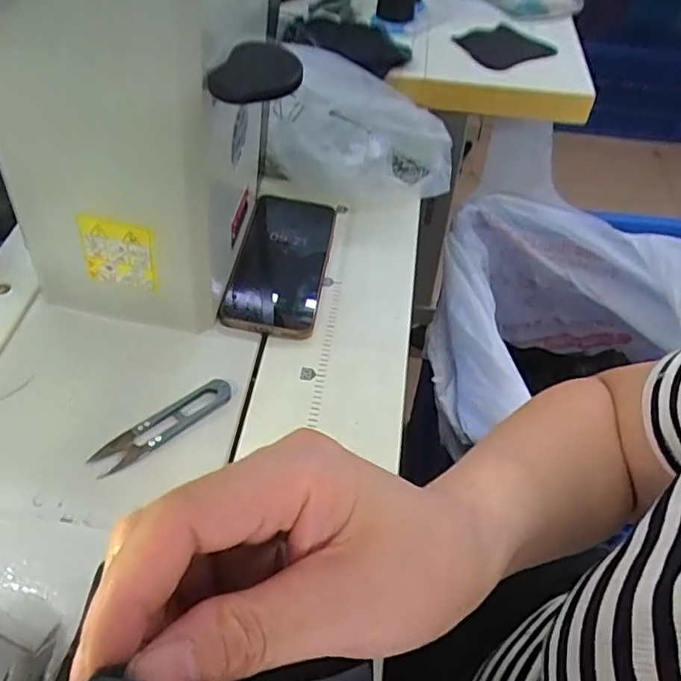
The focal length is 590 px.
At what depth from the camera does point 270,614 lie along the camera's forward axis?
0.511 feet

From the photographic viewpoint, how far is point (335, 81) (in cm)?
54.5

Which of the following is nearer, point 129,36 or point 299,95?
point 129,36

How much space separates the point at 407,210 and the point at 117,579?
0.49 m

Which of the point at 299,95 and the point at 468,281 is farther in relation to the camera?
the point at 468,281

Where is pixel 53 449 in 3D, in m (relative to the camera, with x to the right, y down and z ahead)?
(-0.185, 0.071, 0.378)

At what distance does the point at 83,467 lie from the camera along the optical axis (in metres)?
0.38

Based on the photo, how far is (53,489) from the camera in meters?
0.36

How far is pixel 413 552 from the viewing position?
174 mm

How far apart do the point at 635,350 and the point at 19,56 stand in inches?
37.83

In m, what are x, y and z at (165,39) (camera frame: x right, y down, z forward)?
(-0.086, -0.148, 0.288)

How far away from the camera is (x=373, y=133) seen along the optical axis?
0.54 m

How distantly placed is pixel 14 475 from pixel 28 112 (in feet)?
0.71

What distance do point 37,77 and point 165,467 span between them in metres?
0.24

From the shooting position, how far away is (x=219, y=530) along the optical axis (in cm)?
15.6

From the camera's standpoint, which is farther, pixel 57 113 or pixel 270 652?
pixel 57 113

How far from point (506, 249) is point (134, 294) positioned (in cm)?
60.4

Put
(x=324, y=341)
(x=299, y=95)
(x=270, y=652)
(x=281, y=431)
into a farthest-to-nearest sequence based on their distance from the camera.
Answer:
(x=299, y=95), (x=324, y=341), (x=281, y=431), (x=270, y=652)

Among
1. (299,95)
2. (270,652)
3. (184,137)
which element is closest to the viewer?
(270,652)

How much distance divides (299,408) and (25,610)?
20.5cm

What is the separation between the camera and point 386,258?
543 mm

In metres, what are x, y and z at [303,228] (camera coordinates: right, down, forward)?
(-0.038, -0.114, 0.599)

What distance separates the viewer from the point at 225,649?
0.15m
